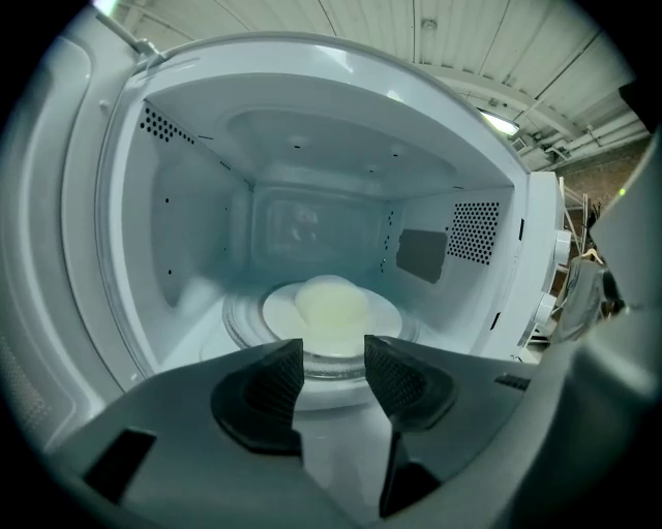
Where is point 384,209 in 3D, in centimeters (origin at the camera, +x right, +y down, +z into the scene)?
(11.0, -11.4, 31.7)

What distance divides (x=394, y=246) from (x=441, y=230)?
116 millimetres

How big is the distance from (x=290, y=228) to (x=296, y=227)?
0.012 metres

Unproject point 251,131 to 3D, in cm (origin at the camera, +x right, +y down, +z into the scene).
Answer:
(-6.8, -11.0, 9.9)

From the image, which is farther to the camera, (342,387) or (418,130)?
(342,387)

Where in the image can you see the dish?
(332,309)

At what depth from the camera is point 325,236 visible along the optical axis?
1.032 ft

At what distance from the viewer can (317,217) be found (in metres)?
0.302

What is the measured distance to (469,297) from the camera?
0.455 ft

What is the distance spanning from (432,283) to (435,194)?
12.8 cm

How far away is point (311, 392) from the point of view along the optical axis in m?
0.094

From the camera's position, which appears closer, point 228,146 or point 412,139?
point 412,139

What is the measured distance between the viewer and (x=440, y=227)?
0.186m

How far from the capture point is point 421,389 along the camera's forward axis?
45 millimetres

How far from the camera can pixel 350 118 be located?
0.076 m

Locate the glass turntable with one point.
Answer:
(239, 324)

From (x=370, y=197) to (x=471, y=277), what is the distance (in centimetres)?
23.3

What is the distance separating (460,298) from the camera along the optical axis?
0.489ft

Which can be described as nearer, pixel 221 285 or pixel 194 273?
pixel 194 273
